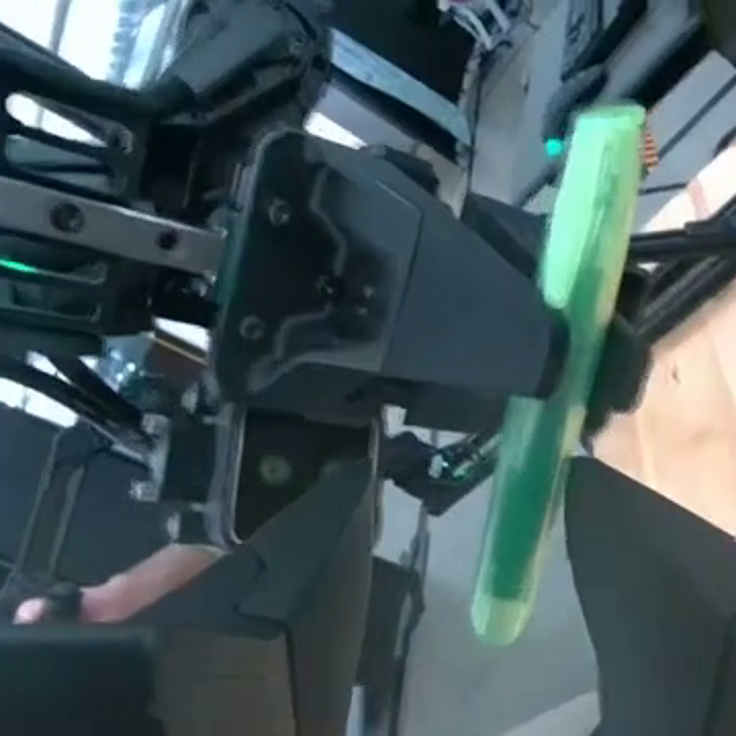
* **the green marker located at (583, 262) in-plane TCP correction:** Right 15mm, up 37mm
